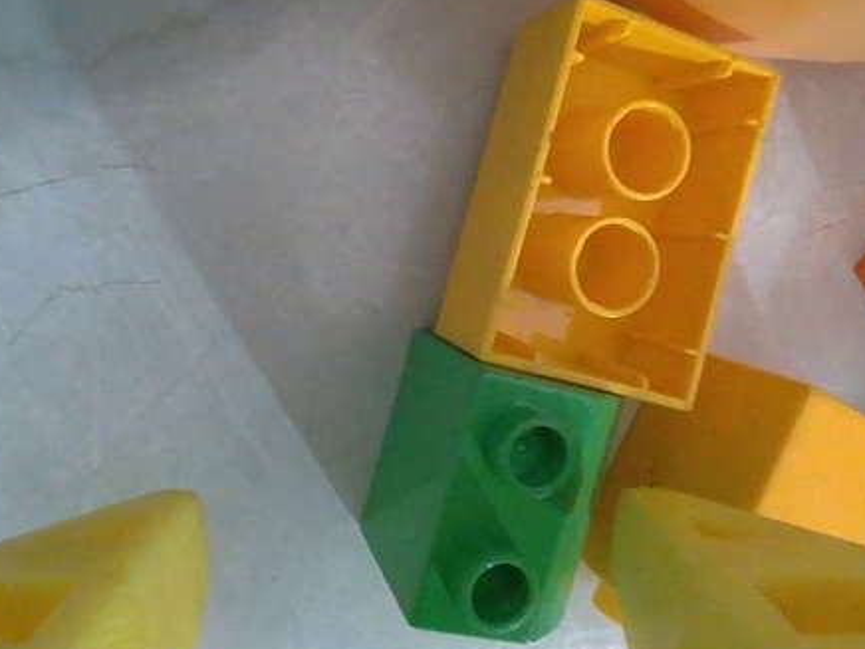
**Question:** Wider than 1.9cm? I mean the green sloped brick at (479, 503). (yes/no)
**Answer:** yes

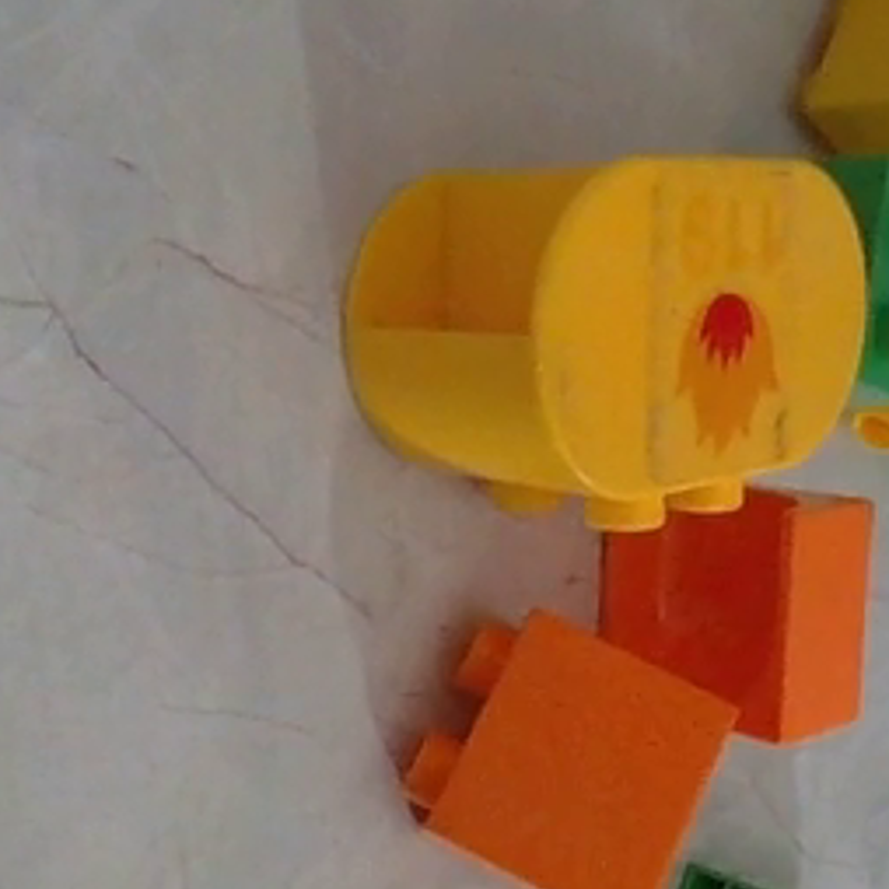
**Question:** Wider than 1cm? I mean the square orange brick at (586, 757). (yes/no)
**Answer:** yes

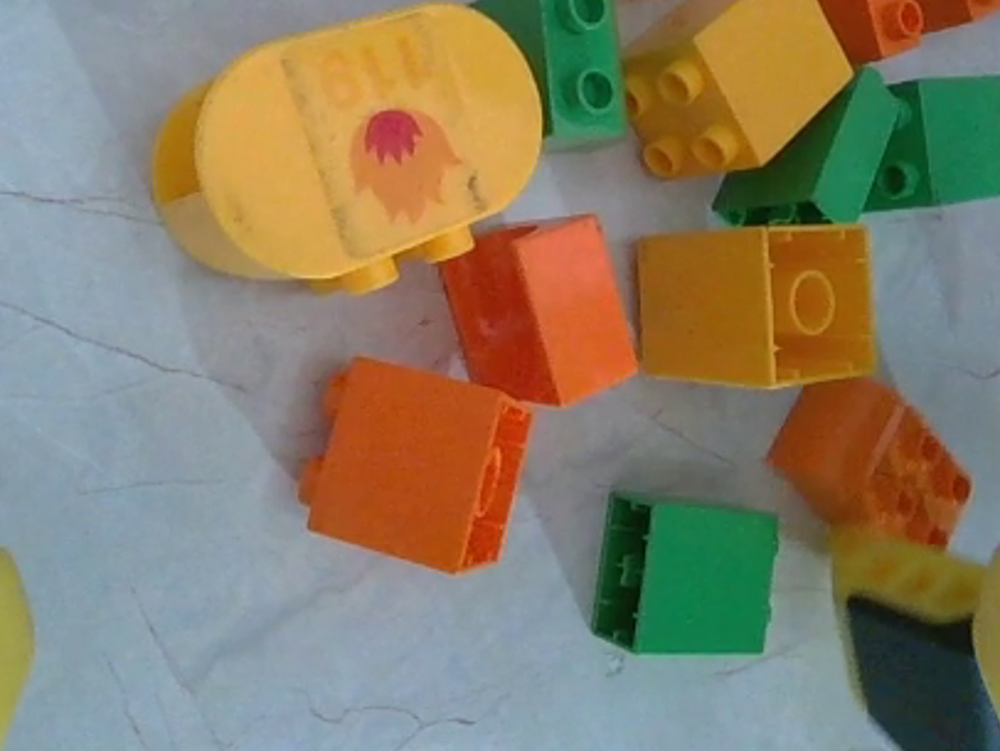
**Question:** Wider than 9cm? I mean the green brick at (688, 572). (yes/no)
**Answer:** no

